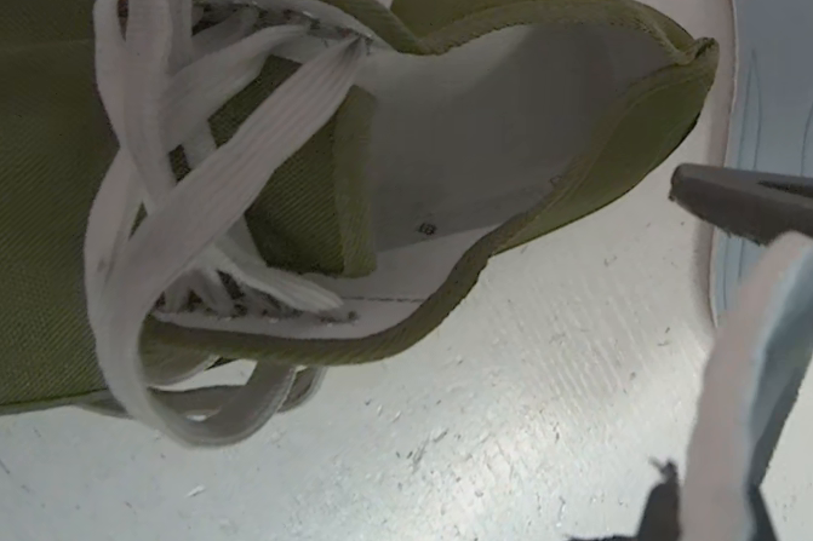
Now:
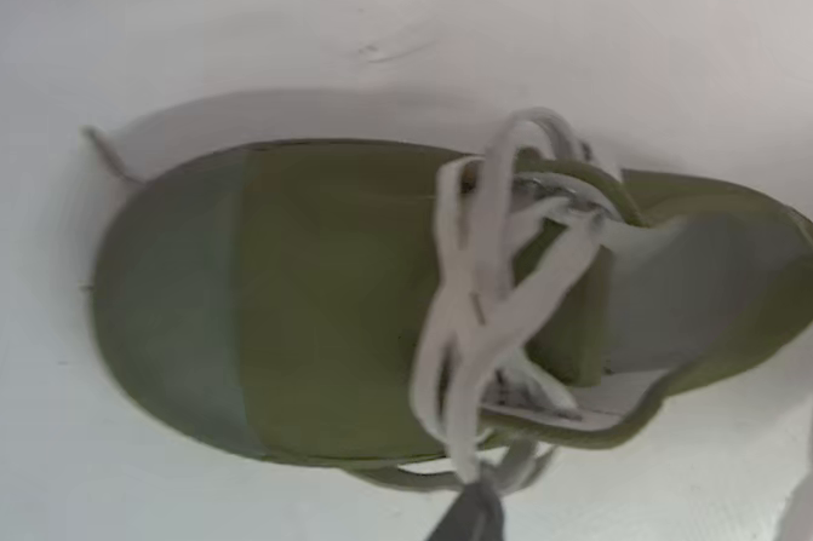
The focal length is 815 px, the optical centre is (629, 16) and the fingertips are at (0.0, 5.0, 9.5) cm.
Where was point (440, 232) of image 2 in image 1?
[105, 90]
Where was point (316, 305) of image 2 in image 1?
out of view
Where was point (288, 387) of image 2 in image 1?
out of view
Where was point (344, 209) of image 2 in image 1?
out of view
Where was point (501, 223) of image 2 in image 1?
[162, 71]
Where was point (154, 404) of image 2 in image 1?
out of view
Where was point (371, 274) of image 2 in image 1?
[15, 158]
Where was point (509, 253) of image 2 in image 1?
[195, 112]
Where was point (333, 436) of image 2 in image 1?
[7, 379]
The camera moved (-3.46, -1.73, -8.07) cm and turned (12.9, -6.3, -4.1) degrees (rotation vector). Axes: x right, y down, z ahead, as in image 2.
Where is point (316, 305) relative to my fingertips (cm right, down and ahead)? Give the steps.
Same point in image 1: out of view, so can't triangulate
Depth: about 23.8 cm
Right of the camera: about -9.2 cm
Down from the camera: about 7.9 cm
From the fingertips = (right, down, depth) - fingertips = (-9.2, 7.9, 23.8) - (0.0, 5.0, 9.5) = (-9.2, 2.9, 14.3) cm
Would the fingertips close on that exact spot? no
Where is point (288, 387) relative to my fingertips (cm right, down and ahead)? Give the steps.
Same point in image 1: out of view, so can't triangulate
Depth: about 23.4 cm
Right of the camera: about -9.8 cm
Down from the camera: about 10.0 cm
From the fingertips = (right, down, depth) - fingertips = (-9.8, 10.0, 23.4) - (0.0, 5.0, 9.5) = (-9.8, 5.0, 13.9) cm
Would the fingertips close on that exact spot? no
